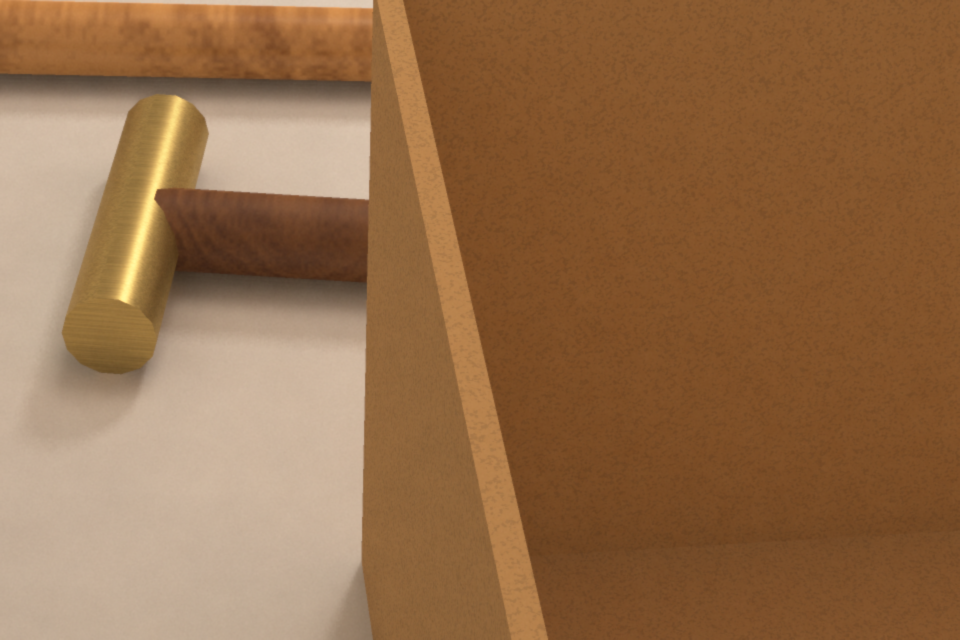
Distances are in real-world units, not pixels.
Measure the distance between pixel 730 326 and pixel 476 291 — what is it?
0.214ft

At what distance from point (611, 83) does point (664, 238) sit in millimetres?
46

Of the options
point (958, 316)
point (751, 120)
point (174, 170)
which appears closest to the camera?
point (751, 120)

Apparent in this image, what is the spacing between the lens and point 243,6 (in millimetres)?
815

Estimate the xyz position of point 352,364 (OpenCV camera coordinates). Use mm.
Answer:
(-37, 13, 700)

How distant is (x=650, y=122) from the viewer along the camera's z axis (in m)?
0.558

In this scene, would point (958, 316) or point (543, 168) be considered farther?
point (958, 316)

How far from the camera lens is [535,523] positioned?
0.627 meters

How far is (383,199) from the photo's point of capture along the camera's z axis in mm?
532

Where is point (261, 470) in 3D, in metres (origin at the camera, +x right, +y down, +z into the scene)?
(-0.059, 0.041, 0.661)

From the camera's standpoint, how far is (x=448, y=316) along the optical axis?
434 millimetres

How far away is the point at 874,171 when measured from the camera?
575 mm

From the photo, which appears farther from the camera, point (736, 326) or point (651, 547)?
point (651, 547)

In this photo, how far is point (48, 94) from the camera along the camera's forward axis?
0.812 metres

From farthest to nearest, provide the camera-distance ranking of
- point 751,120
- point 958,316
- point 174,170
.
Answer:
point 174,170 > point 958,316 > point 751,120

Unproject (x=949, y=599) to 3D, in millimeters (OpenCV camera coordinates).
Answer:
(121, 72, 627)

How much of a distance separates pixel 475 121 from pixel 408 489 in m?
0.093

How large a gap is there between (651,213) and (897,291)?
0.227 feet

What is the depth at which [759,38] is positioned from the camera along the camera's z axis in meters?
0.548

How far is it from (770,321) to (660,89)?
7.5 centimetres

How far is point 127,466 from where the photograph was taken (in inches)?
25.96

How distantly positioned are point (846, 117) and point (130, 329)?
223 millimetres
